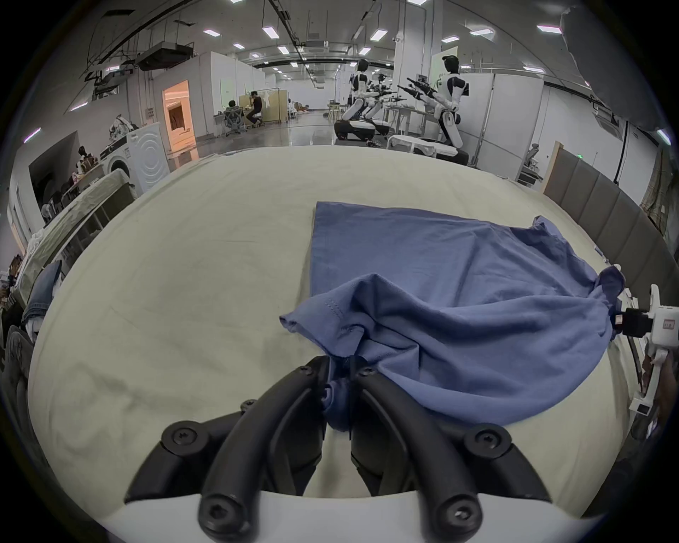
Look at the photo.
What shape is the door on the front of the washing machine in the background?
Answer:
Round
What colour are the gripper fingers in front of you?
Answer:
Black
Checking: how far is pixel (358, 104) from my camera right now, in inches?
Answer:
104.7 inches.
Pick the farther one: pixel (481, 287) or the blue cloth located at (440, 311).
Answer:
Pixel (481, 287).
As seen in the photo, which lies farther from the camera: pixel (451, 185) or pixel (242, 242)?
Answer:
Pixel (451, 185).
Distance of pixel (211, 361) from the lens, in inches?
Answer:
5.2 inches.
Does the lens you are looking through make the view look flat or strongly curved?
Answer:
Strongly curved, like a fisheye
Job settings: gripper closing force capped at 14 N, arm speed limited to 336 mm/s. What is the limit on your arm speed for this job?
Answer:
My arm speed is limited to 336 mm/s.
